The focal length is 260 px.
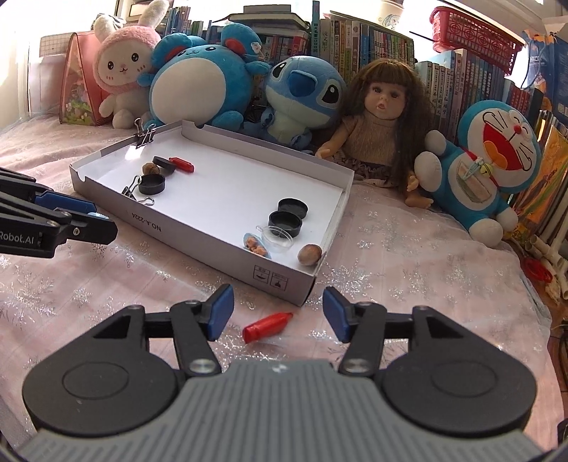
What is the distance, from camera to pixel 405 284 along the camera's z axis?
0.23 meters

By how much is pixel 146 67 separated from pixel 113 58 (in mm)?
76

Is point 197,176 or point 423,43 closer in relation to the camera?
point 197,176

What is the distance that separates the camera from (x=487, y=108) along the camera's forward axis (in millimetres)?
303

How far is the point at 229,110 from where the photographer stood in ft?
1.35

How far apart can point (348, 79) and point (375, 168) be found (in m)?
0.23

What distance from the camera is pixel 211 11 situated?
0.45 m

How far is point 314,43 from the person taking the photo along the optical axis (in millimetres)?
449

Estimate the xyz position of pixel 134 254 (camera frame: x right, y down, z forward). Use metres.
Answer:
(-0.124, 0.025, 0.199)

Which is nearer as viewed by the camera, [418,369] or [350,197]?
[418,369]

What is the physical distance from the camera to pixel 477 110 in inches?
12.50

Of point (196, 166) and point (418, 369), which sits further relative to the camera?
point (196, 166)

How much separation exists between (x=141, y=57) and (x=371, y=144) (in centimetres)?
46.7

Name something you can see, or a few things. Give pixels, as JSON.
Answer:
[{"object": "small clear dish", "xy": [280, 236]}]

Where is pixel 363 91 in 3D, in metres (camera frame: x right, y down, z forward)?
(0.129, -0.211, 0.362)

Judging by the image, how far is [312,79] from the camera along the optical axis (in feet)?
1.17

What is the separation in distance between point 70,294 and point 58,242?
72 mm

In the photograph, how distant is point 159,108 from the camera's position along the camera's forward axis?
0.41 m
